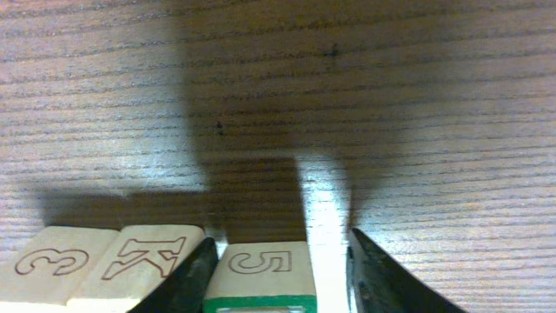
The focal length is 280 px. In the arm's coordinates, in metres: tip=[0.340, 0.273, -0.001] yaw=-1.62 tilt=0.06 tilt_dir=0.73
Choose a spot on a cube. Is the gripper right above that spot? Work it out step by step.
Cube: at (261, 282)
Where the gripper would land: (274, 258)
Error right in the image ≈ -0.003 m
Error up in the image ≈ 0.005 m (measured in the arm's xy plane; from this camera angle, the point appears below the landing spot)
Image right, in the arm's axes = (cos(yaw), sin(yaw)) = (cos(-1.62), sin(-1.62)) = (-0.049, -0.999)
Image up, in the arm's axes = (-sin(yaw), cos(yaw)) = (0.999, -0.049)
Move = error right * image right + error up * image up = -0.003 * (-0.049, -0.999) + 0.005 * (0.999, -0.049) = (0.005, 0.003) m
Goal = tip + move = (0.340, 0.273) + (0.005, 0.003) = (0.345, 0.276) m
Distance to move = sqrt(0.005^2 + 0.003^2) = 0.006 m
Lined up (within 0.02 m)? 0.006 < 0.02, so yes
